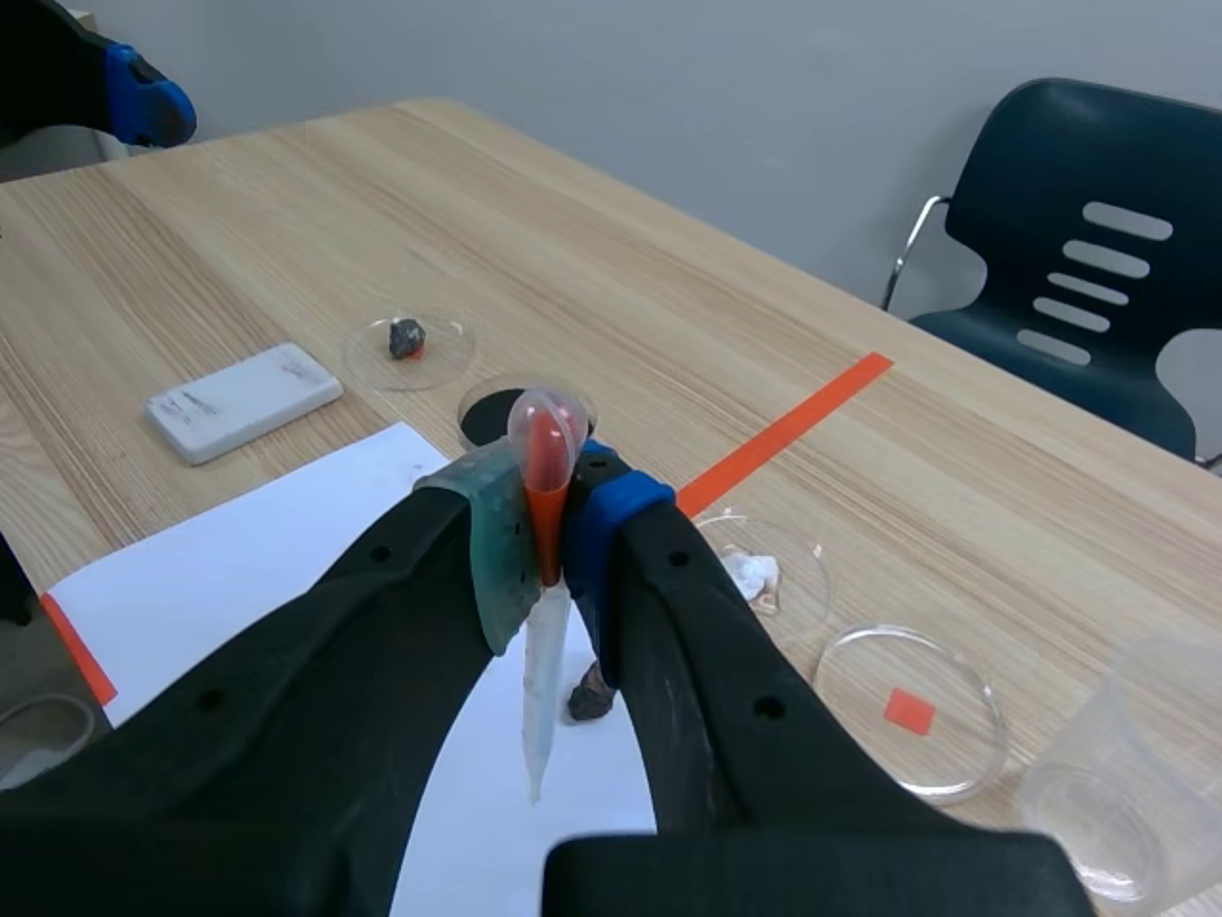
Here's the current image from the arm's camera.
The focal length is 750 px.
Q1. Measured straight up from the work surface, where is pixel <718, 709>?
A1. Its height is 270 millimetres.

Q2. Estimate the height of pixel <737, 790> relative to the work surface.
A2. Its height is 274 millimetres.

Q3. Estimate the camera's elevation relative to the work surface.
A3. The camera is at 330 millimetres.

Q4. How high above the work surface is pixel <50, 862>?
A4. Its height is 281 millimetres.

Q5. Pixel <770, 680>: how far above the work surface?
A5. Its height is 271 millimetres.

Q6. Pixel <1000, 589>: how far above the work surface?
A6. Its height is 0 millimetres.

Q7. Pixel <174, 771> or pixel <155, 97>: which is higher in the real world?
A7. It's pixel <174, 771>.

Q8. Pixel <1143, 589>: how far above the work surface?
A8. It's 0 millimetres up.

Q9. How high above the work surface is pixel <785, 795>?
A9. It's 276 millimetres up.

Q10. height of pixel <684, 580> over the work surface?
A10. It's 264 millimetres up.

